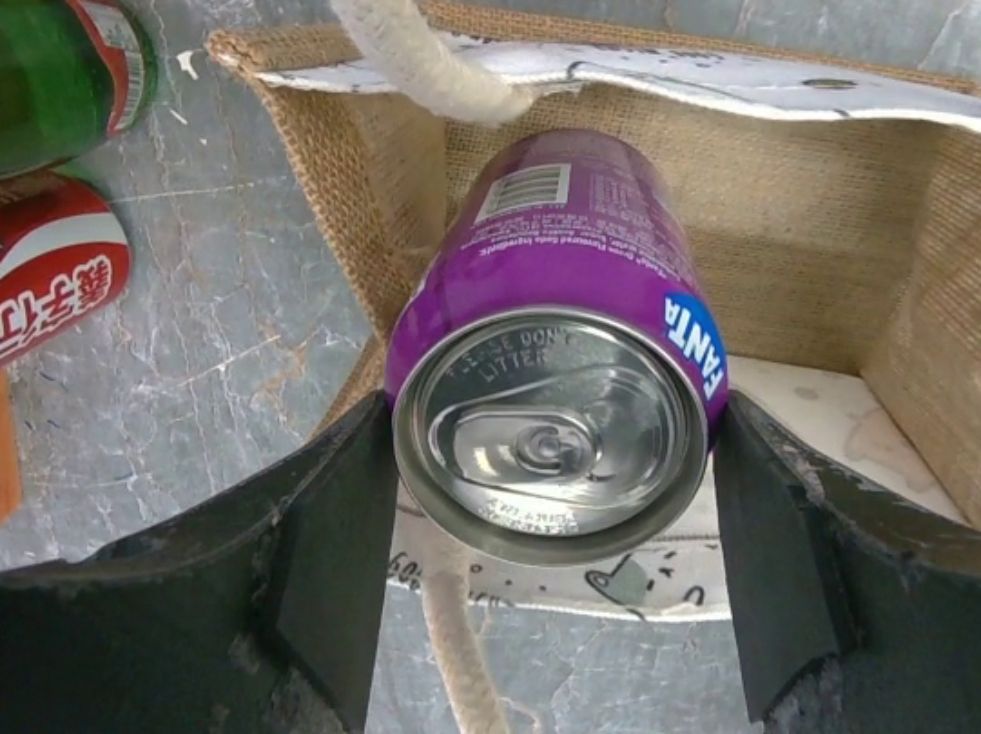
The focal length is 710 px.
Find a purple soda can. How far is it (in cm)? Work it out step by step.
Location: (555, 365)
Edge pixels: (393, 408), (702, 301)
Size in the image = √((702 - 393)² + (408 - 301)²) = 327 px
True size ≈ 5.9 cm
Depth = focal length × true size / size in the image = 710 × 5.9 / 327 = 12.8 cm
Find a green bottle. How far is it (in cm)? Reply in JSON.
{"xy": [64, 55], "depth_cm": 22.8}
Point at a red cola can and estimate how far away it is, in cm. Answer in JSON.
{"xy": [53, 241], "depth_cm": 26.4}
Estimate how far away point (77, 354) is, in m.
0.336
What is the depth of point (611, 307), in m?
0.119
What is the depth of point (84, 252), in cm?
27.7
